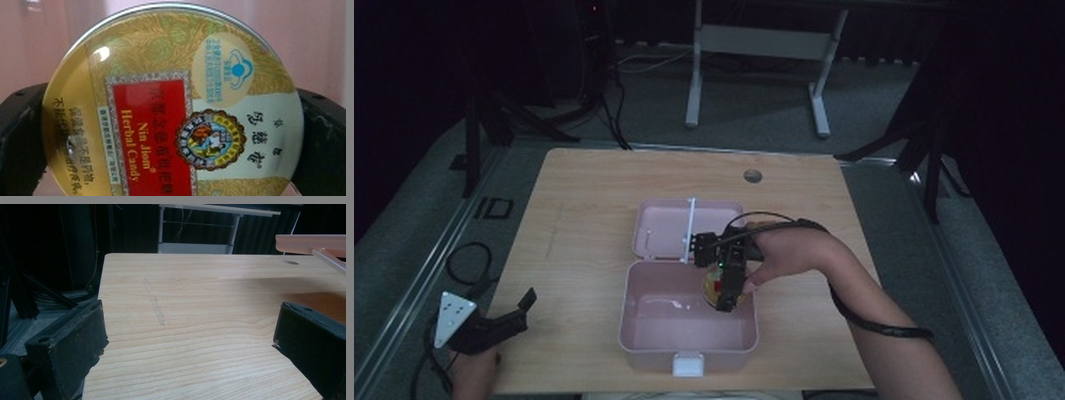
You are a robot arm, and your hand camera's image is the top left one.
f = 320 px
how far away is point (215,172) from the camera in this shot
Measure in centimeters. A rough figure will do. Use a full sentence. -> From the lens, point (215,172) is about 9 cm away.
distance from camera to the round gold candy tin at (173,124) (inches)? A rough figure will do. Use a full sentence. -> The distance from the camera to the round gold candy tin at (173,124) is 3 in.
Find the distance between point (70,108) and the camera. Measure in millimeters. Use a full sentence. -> From the viewpoint of this photo, point (70,108) is 80 mm away.
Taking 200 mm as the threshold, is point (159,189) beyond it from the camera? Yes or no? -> no
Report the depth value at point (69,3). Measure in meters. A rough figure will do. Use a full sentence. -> The camera sees point (69,3) at a depth of 0.24 m.
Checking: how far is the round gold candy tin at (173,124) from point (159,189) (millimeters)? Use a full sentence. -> Measured in 3D, the distance from the round gold candy tin at (173,124) to point (159,189) is 20 mm.
